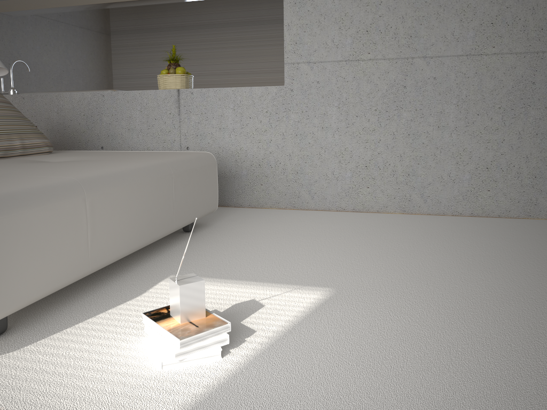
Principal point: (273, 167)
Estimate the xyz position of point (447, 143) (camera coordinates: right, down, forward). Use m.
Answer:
(1.30, -0.18, 3.53)

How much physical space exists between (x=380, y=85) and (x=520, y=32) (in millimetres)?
1012

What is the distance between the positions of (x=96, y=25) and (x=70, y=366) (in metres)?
7.96

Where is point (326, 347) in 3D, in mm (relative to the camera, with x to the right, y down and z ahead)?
(174, 596, 1558)

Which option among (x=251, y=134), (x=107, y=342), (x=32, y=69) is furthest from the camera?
(x=32, y=69)

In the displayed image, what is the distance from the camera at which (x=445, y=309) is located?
6.06 feet

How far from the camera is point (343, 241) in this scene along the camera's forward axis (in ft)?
9.47

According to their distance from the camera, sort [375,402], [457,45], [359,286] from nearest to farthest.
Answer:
[375,402] → [359,286] → [457,45]

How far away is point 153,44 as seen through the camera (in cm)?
854

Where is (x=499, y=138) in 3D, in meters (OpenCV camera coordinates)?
(1.64, -0.21, 3.43)

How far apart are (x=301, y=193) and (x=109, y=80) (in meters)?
6.13

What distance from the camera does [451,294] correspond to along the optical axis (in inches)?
78.7

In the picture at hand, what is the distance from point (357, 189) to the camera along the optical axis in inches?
147

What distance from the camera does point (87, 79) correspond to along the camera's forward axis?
8129 mm

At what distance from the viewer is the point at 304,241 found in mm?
2888

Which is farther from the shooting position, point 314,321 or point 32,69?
point 32,69

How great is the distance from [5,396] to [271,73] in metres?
7.10

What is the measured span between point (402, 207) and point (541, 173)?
1001 mm

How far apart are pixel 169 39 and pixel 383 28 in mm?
5722

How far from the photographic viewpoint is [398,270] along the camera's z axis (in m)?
2.33

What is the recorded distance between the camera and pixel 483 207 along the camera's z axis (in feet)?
11.5

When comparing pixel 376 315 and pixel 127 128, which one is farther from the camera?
pixel 127 128

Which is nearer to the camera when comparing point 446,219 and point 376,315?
point 376,315
